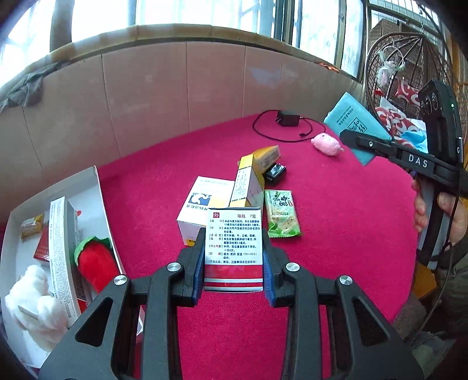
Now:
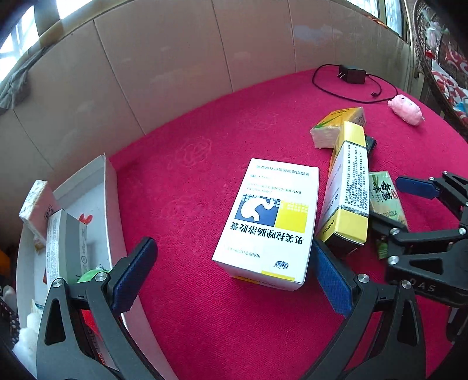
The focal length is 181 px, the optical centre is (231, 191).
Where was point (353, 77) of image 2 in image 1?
[287, 121]
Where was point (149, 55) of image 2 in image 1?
[135, 94]
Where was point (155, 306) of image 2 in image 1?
[133, 267]
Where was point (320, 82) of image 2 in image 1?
[258, 126]
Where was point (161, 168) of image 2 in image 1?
[136, 182]
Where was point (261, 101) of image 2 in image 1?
[209, 141]
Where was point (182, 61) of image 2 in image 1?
[157, 103]
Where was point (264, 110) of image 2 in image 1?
[211, 147]
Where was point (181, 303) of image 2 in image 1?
[152, 263]
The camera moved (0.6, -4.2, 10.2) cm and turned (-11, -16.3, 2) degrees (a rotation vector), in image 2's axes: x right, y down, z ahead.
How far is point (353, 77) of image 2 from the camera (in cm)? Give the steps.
Match in image 1: (287, 121)
Lens distortion: too large to triangulate
Estimated depth ≈ 29.7 cm
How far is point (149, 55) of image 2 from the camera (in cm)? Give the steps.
Match in image 1: (135, 94)
Lens distortion: too large to triangulate
Estimated depth ≈ 20.7 cm
